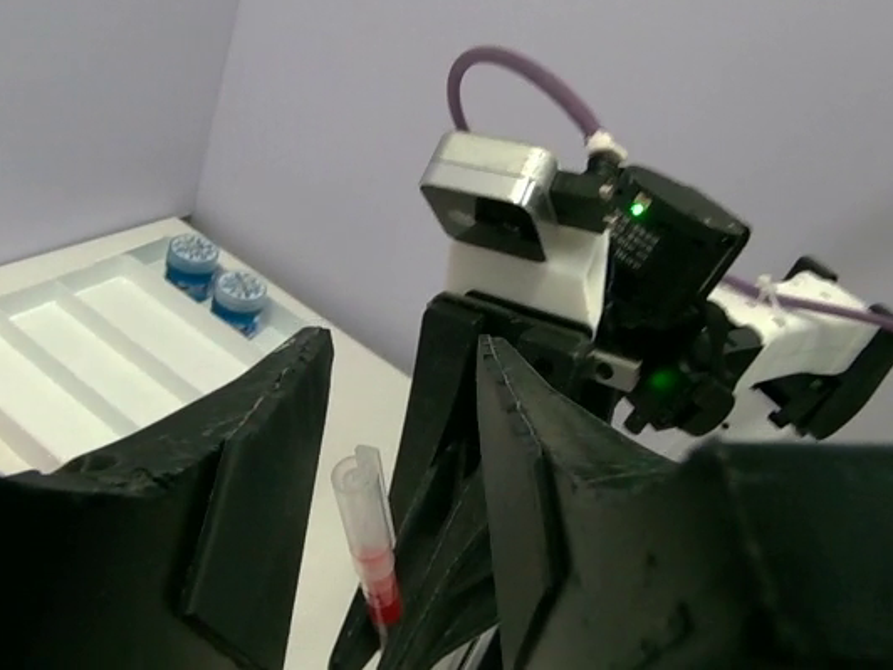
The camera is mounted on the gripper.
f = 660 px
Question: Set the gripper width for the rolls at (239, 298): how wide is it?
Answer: about 6.9 cm

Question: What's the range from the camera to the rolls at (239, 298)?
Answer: about 81.4 cm

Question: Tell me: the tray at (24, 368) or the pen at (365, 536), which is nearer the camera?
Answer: the pen

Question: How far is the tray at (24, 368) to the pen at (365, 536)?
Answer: about 66.6 cm

